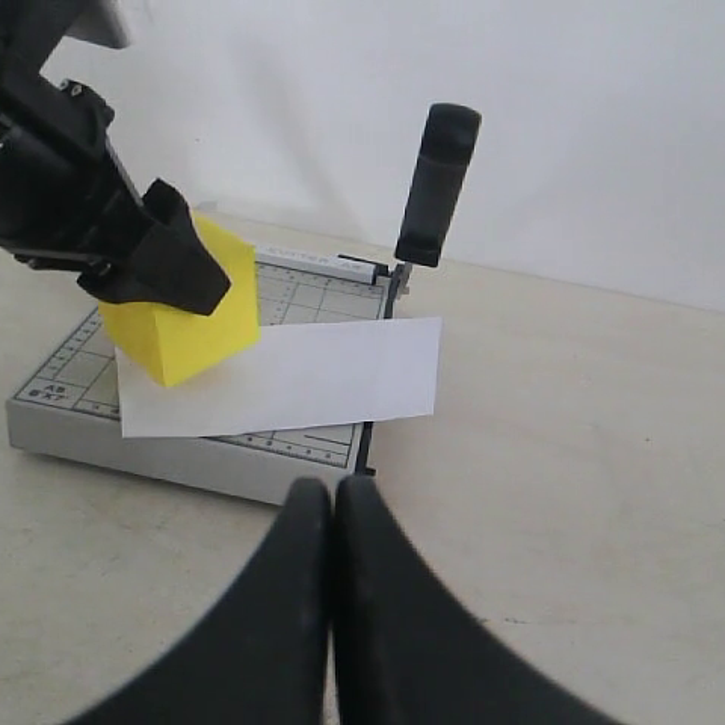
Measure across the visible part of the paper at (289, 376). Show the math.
True span ≈ 18.1 cm
Endpoints: (120, 393), (437, 363)
Span in pixels = √((437 − 120)² + (393 − 363)²) = 318 px
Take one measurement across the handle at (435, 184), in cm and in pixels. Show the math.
True span ≈ 1.7 cm
Endpoints: (414, 179), (459, 191)
Span in pixels = √((459 − 414)² + (191 − 179)²) = 47 px
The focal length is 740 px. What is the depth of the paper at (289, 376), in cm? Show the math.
Depth = focal length × true span / span in pixels = 740 × 18.1 / 318 = 42.1 cm
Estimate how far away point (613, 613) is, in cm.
35.8
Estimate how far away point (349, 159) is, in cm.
65.5
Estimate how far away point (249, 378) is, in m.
0.41
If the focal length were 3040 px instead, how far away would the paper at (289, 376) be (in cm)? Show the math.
Depth = focal length × true span / span in pixels = 3040 × 18.1 / 318 = 173.0 cm
